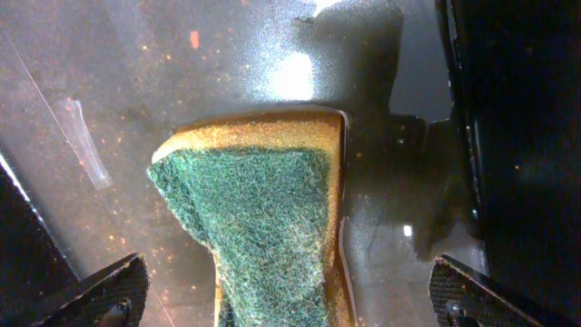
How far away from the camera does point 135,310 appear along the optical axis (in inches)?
3.48

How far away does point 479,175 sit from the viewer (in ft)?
0.297

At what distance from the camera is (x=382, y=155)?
96 millimetres

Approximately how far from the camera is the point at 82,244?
132 millimetres

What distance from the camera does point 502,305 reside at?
6.4 cm

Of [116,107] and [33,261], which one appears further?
[33,261]

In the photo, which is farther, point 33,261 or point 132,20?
point 33,261

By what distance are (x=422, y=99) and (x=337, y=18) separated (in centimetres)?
3.5

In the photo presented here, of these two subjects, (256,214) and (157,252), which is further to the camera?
(157,252)

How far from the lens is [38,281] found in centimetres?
12.7

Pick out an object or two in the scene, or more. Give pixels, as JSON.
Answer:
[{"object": "sponge", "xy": [264, 218]}]

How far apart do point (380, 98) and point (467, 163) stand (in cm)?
3.5

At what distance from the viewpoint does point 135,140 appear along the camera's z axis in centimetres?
10.9

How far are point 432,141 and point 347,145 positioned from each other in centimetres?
2.6

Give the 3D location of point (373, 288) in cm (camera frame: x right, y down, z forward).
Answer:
(3.4, 5.0, 11.6)

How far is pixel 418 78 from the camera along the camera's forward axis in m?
0.086

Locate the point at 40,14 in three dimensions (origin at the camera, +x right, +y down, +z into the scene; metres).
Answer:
(-0.082, -0.049, 0.097)

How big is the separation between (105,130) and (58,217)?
0.052 metres
